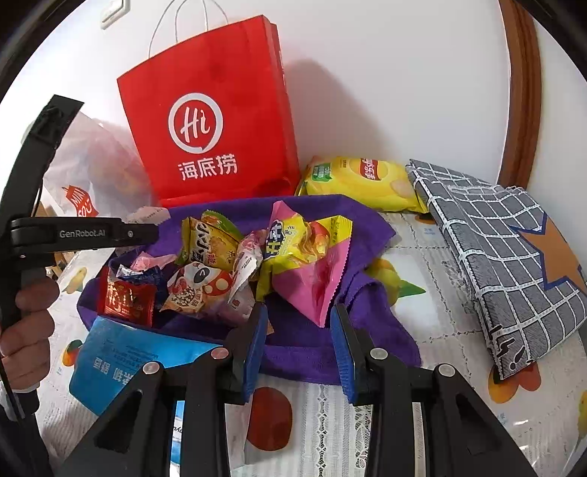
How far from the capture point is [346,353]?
0.078m

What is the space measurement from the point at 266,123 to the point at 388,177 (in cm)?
19.0

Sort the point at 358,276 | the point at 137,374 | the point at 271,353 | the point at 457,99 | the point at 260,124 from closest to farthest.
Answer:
the point at 137,374, the point at 271,353, the point at 358,276, the point at 260,124, the point at 457,99

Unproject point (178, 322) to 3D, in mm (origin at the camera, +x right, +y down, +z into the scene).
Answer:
(-119, 84, 203)

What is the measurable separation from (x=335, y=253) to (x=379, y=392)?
14.8cm

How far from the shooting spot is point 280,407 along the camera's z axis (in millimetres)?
138

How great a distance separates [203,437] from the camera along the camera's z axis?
0.124 feet

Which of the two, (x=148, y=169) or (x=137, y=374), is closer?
(x=137, y=374)

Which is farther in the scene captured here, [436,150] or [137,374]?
[436,150]

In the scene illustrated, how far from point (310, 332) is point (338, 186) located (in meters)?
0.197

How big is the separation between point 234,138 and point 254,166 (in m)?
0.044

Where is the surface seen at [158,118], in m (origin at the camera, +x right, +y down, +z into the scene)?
(-0.183, -0.165, 0.243)

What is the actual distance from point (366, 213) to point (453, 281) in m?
0.129

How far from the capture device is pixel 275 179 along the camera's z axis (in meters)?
0.289

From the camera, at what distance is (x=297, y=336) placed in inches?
7.07

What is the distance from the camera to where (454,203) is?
23.3cm

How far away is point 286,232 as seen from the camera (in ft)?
0.621

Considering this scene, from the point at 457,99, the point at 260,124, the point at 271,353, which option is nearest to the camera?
the point at 271,353

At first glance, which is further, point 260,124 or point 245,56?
point 260,124

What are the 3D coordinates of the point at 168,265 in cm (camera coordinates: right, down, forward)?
(-14.7, 2.9, 24.1)

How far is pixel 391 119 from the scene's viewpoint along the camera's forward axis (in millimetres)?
333

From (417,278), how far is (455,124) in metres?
0.324

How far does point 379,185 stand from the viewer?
0.992ft
